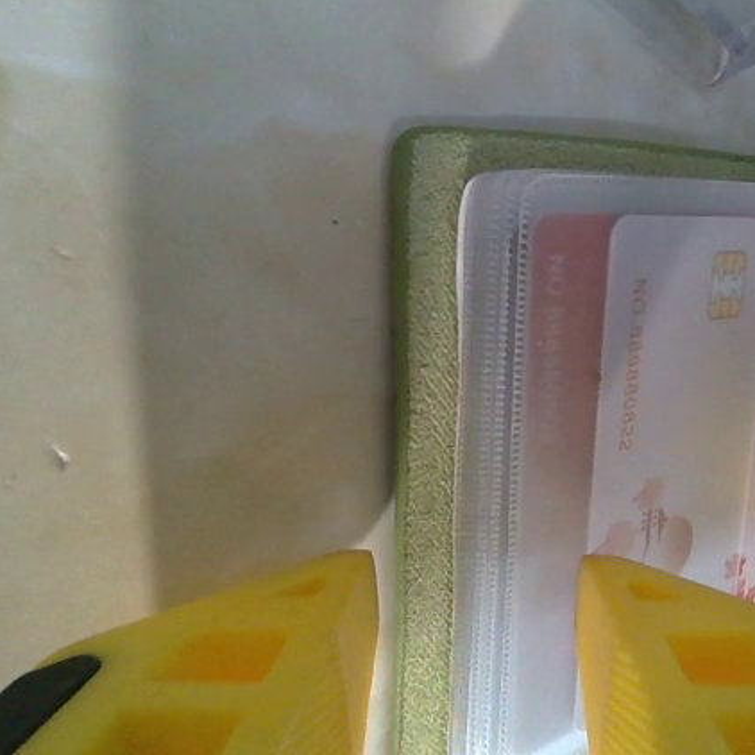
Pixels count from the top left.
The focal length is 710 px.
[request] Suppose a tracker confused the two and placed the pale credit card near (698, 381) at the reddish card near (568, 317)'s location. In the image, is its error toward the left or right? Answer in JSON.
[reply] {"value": "left"}
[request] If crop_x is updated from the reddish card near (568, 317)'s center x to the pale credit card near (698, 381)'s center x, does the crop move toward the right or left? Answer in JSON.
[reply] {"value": "right"}
